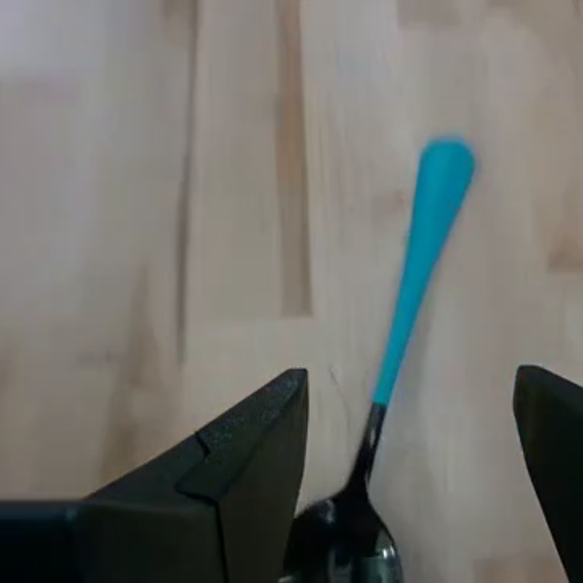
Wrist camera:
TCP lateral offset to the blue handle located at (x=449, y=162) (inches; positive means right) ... 1
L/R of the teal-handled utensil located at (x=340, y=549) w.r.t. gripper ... left
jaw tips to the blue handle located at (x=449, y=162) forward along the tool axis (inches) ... 5
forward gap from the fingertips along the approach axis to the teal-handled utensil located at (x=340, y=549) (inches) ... 1
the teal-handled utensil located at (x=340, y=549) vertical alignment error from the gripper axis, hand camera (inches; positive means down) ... 3
